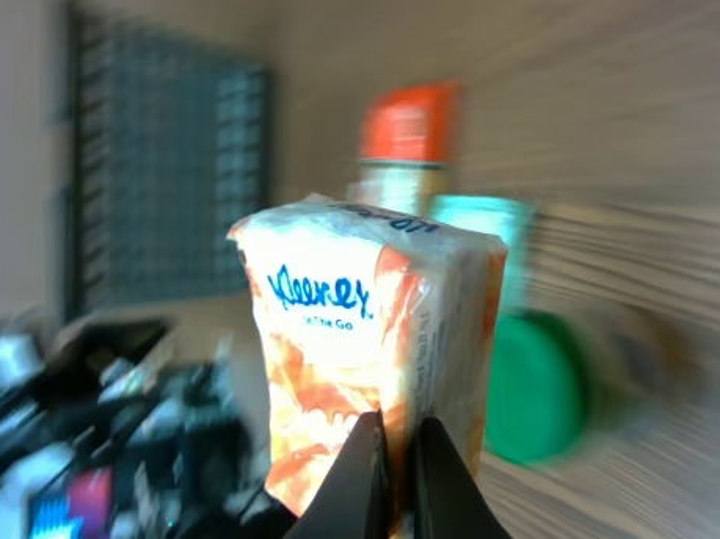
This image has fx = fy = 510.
Operator: How far is the small orange-and-white Kleenex tissue packet @ (377, 281) in front of your fingers, counting only the direction they point, in inches? Tell me briefly.
Robot: I'd say 0.2 inches.
Operator: The small orange-and-white Kleenex tissue packet @ (377, 281) sideways from the fingers: how far, in inches? Tell me briefly.
Robot: Probably 0.2 inches left.
Operator: Should the gripper go up or down in the onboard camera view so it's aimed squarely at the small orange-and-white Kleenex tissue packet @ (377, 281)? Use a full sentence.
Robot: Head up to aim at the small orange-and-white Kleenex tissue packet @ (377, 281).
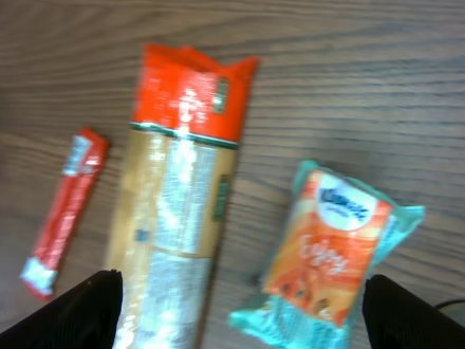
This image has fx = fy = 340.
Operator: How far is the long pasta pack @ (194, 90) in front of your fingers, counting only the direction they point, in inches? Tell me briefly.
Robot: I'd say 6.2 inches.
Operator: The long pasta pack @ (194, 90) sideways from the fingers: how far, in inches? Tell me briefly.
Robot: Probably 1.3 inches left.
Operator: Should the gripper go up or down in the onboard camera view so it's aimed squarely at the long pasta pack @ (194, 90)? Tell me briefly.
Robot: Head up to aim at the long pasta pack @ (194, 90).
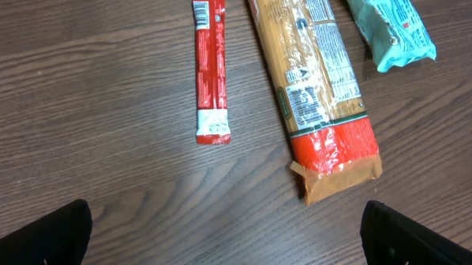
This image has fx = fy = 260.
Operator: How far is the green packet @ (385, 15) in front of your fingers, counting only the direction they point, in inches? Tell me briefly.
Robot: I'd say 8.7 inches.
Operator: The red packet @ (214, 132) sideways from the fingers: how far, in inches? Tell me briefly.
Robot: Probably 0.3 inches left.
Operator: Should the gripper go up or down in the onboard camera view so it's aimed squarely at the green packet @ (385, 15)? Tell me briefly.
Robot: Head up to aim at the green packet @ (385, 15).
